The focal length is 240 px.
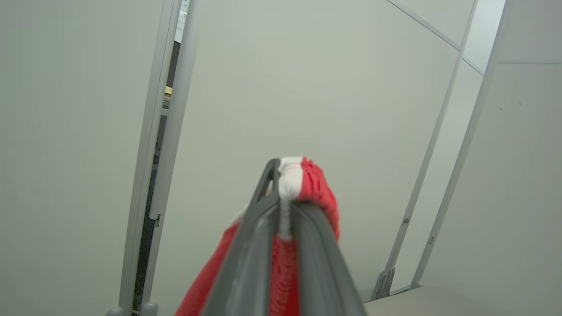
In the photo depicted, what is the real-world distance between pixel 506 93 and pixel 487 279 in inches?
25.45

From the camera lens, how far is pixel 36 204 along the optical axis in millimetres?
449

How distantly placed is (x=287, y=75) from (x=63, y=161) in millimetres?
507

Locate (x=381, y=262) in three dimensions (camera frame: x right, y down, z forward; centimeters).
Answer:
(45.4, 47.5, 105.9)

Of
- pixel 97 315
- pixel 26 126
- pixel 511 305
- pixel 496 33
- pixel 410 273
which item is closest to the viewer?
pixel 26 126

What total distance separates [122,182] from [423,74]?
3.187ft

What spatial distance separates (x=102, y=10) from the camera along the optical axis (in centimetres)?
41.3

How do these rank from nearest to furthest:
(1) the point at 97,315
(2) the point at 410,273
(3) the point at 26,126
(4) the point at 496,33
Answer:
(3) the point at 26,126 < (1) the point at 97,315 < (4) the point at 496,33 < (2) the point at 410,273

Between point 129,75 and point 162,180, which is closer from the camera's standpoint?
point 129,75

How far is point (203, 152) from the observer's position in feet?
1.857

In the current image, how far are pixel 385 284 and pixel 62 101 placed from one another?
1.299m

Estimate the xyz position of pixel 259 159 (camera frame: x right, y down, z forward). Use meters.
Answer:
(-0.057, 0.005, 0.636)

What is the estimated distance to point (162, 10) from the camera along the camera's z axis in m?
0.454

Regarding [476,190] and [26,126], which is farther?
[476,190]

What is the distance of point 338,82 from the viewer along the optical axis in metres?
0.667

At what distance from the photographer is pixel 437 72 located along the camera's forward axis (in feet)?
2.775

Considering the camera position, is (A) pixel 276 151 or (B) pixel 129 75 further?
(A) pixel 276 151

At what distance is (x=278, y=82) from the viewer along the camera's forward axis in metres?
0.591

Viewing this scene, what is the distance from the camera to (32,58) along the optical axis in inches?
15.25

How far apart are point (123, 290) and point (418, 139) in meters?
1.070

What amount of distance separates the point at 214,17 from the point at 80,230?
1.749 feet

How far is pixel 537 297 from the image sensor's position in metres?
0.645

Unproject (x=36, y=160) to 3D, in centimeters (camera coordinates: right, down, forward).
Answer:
(-45.8, 0.5, 43.1)
